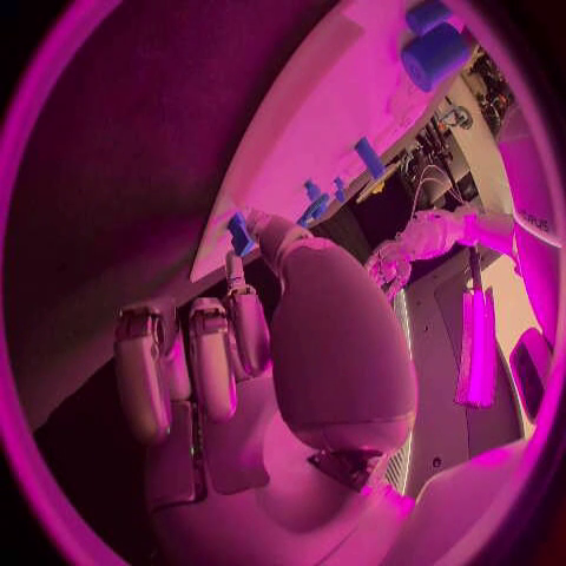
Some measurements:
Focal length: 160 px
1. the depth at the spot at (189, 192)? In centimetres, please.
8.1 cm
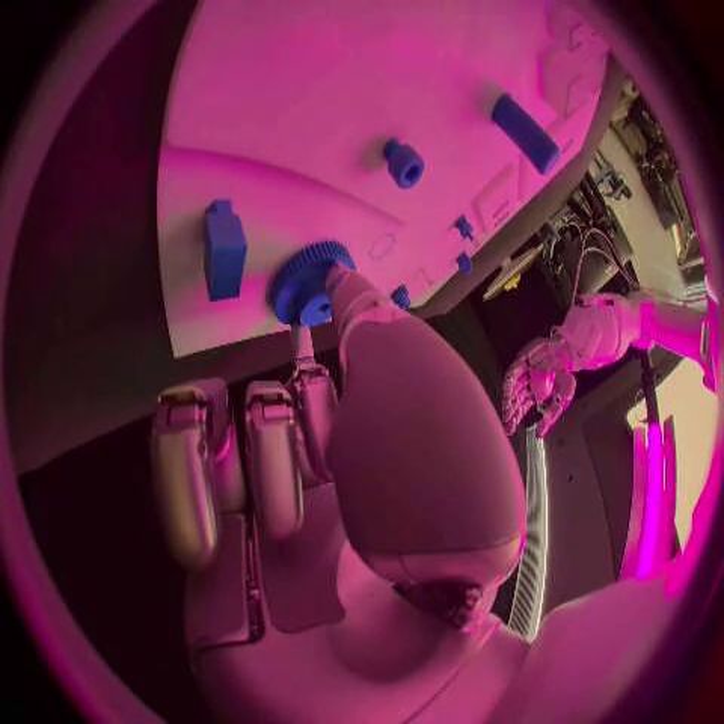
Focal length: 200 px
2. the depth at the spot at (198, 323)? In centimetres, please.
10.1 cm
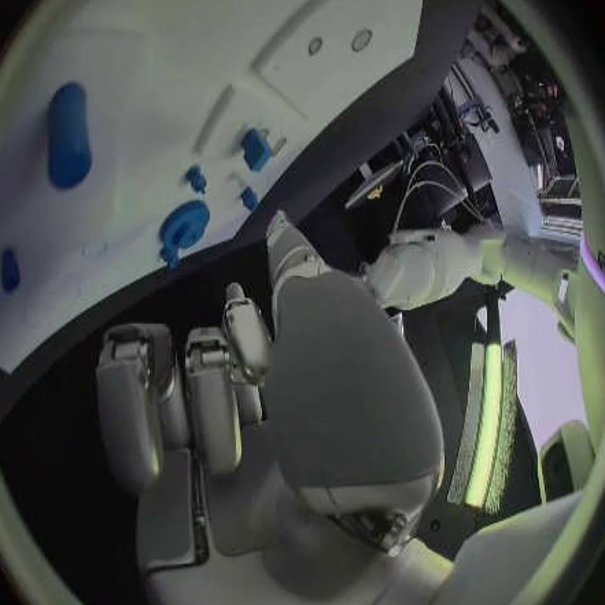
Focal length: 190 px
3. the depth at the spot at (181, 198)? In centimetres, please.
14.7 cm
